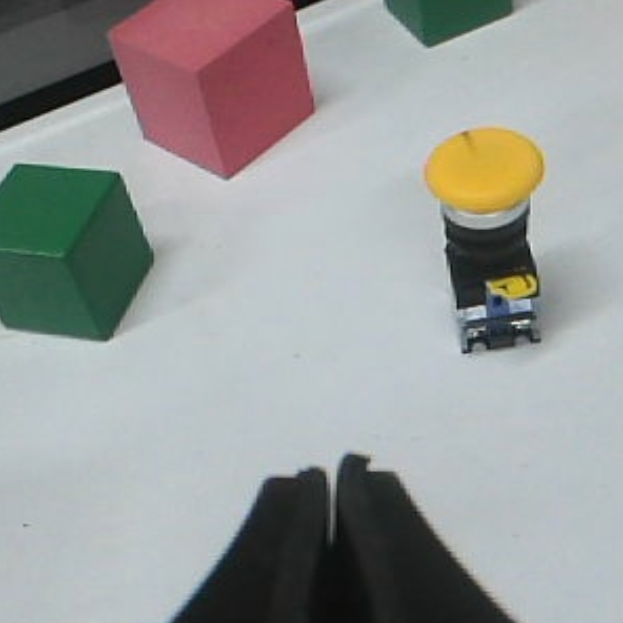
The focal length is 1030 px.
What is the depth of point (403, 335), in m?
0.39
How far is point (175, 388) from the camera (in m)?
0.39
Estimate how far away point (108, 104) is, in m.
0.52
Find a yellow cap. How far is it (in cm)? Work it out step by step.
Position in the image: (483, 169)
Opposite edges: (426, 169), (544, 169)
Apparent size = 544 − 426 = 118 px
Actual size ≈ 3.7 cm
Depth = focal length × actual size ÷ apparent size = 1030 × 3.7 ÷ 118 = 32.3 cm
